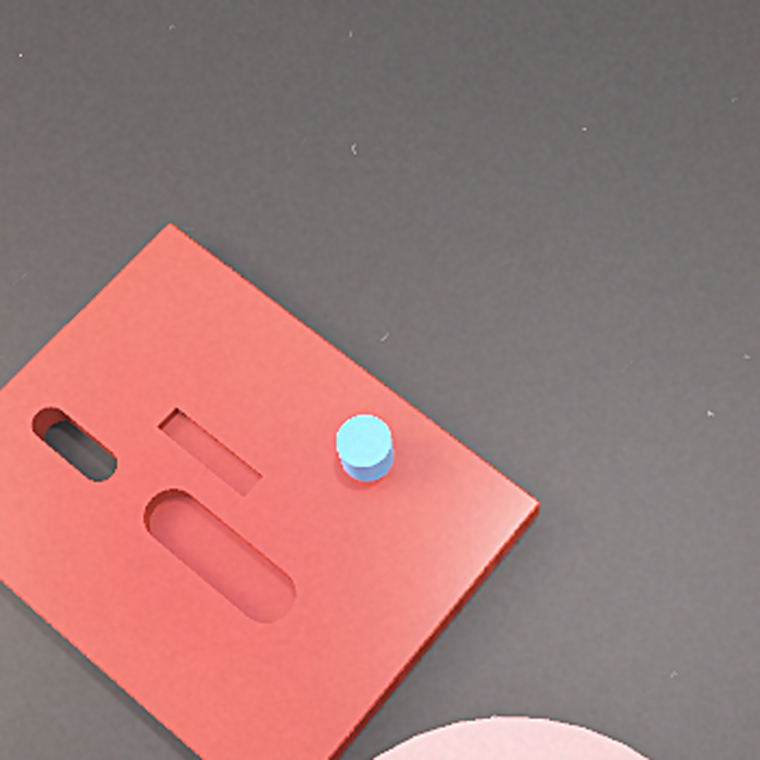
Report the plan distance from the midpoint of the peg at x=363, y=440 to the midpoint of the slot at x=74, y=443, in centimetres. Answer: about 8.3 cm
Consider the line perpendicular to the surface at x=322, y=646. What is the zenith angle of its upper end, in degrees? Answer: about 0 degrees
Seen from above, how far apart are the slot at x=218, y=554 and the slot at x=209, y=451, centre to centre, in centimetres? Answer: about 3.0 cm
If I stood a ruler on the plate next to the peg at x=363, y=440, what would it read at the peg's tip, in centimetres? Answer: about 1.3 cm
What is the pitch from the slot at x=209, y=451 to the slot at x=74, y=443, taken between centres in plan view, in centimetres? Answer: about 3.9 cm
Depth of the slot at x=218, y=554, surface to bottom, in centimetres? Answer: about 0.7 cm
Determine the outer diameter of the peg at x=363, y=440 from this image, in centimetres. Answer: about 1.5 cm
